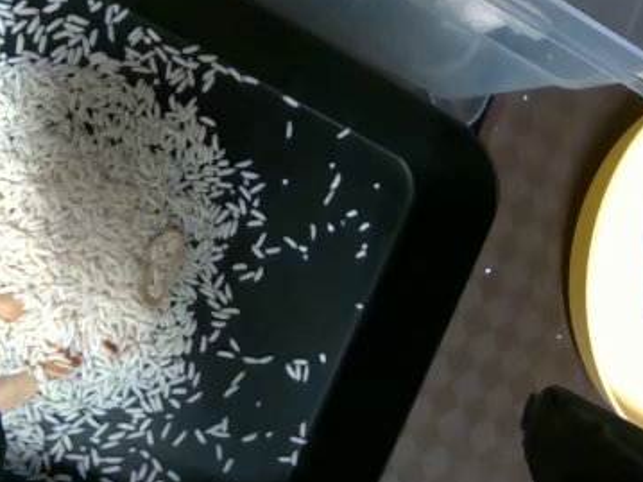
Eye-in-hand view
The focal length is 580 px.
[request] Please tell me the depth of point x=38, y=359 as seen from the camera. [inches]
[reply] 7.6 in
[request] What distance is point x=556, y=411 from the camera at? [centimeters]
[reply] 9.3 cm
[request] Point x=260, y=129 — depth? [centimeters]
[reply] 21.6 cm
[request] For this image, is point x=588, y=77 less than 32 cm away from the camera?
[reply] yes
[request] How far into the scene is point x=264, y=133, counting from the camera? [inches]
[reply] 8.5 in
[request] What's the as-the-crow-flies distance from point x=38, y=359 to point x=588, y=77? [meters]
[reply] 0.192 m
